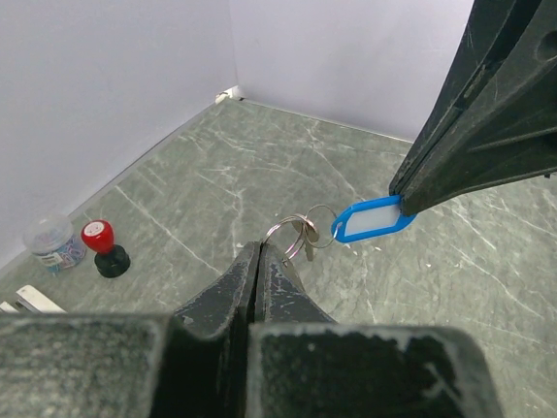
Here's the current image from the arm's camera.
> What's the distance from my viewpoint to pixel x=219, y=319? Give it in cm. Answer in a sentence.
The camera sees pixel x=219, y=319 at a depth of 7.8 centimetres.
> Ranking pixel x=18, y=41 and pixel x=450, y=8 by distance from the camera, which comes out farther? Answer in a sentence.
Of pixel x=18, y=41 and pixel x=450, y=8, the camera is farther from pixel x=450, y=8.
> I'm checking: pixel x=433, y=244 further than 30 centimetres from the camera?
yes
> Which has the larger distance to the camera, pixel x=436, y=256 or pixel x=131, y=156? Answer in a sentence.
Seen from the camera, of pixel x=436, y=256 and pixel x=131, y=156 the further one is pixel x=131, y=156.
